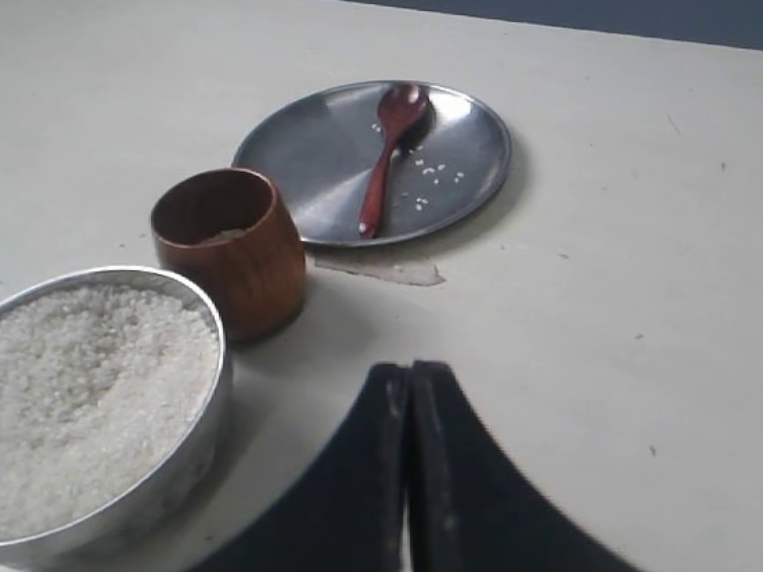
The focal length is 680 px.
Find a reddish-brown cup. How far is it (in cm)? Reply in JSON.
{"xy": [226, 205], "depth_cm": 38.5}
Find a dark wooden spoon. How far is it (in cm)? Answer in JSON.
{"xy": [405, 104], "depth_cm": 52.8}
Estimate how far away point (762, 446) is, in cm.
30.5
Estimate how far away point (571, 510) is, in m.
0.291
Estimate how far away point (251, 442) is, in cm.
33.2
